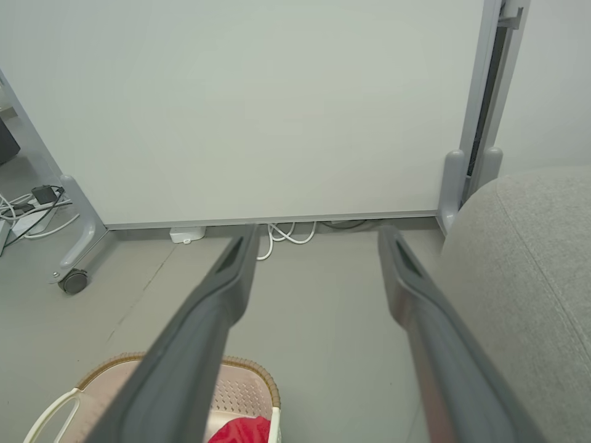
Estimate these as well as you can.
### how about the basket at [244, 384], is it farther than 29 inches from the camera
No

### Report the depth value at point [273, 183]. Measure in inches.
29.2 inches

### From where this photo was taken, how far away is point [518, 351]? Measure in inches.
9.1 inches

